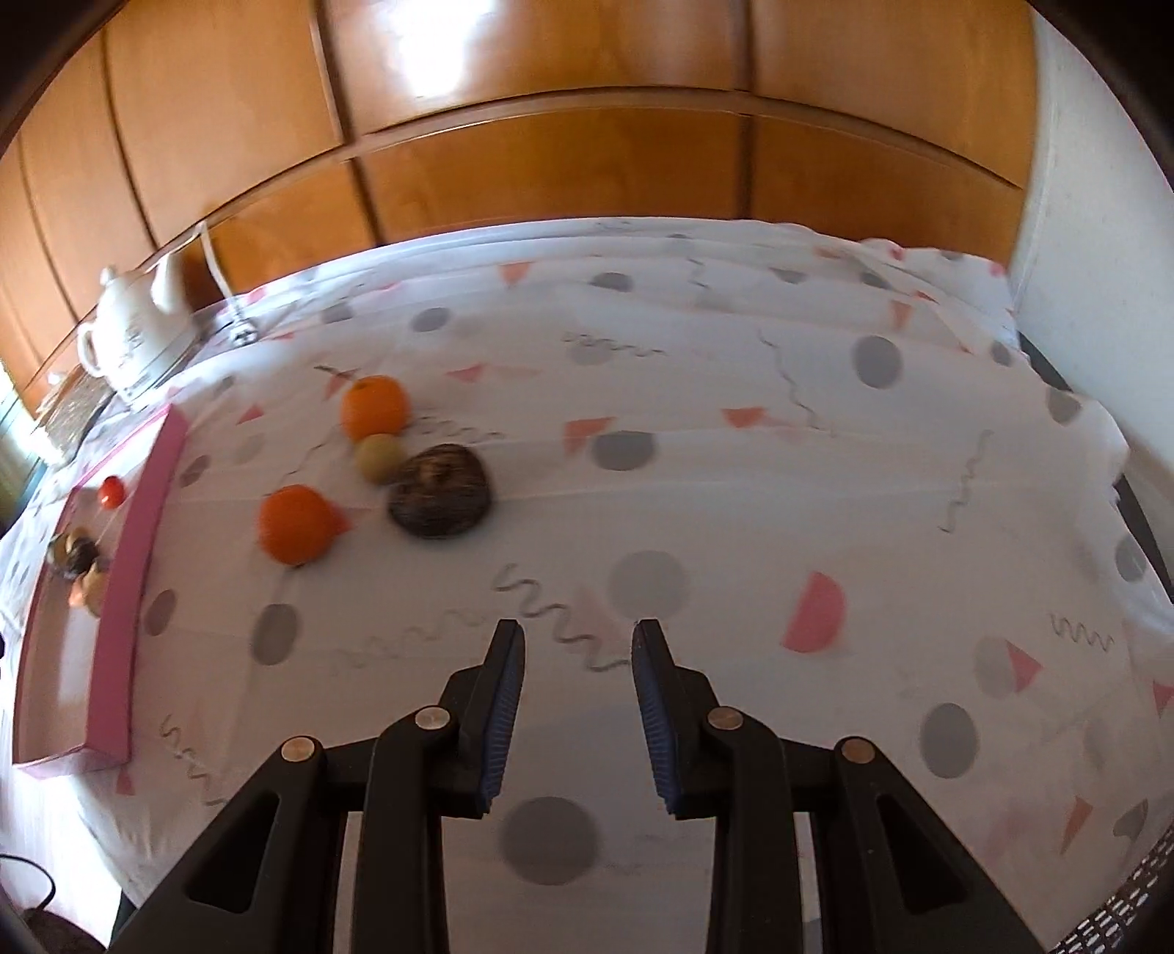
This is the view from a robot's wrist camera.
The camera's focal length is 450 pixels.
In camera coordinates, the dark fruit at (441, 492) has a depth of 7 in.
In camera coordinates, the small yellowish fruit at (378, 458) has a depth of 8 in.
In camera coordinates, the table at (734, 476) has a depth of 8 in.
